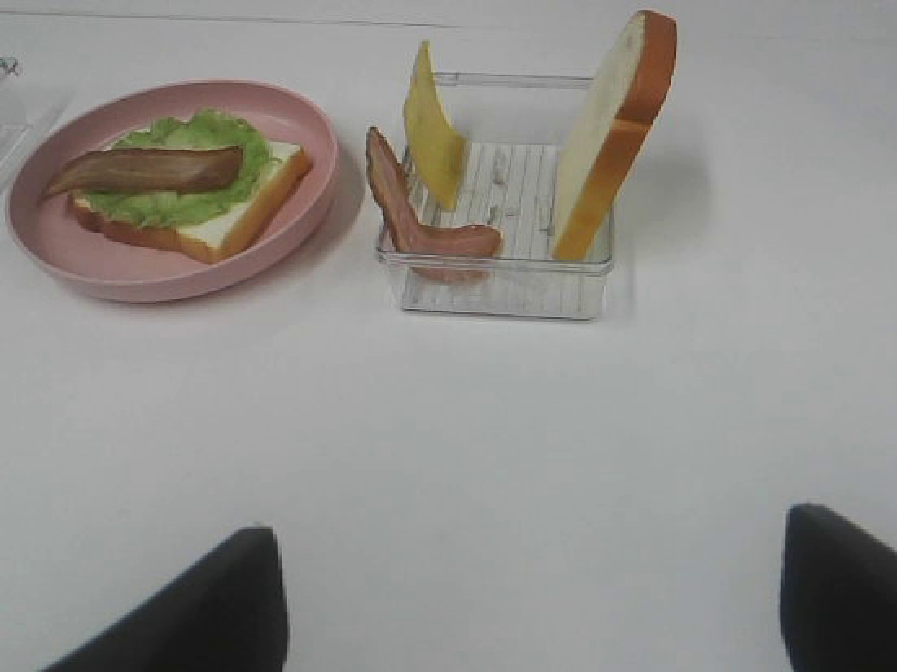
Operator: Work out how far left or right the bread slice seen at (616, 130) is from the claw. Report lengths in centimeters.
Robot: 5.8 centimeters right
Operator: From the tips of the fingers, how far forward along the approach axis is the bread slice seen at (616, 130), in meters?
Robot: ~0.345 meters
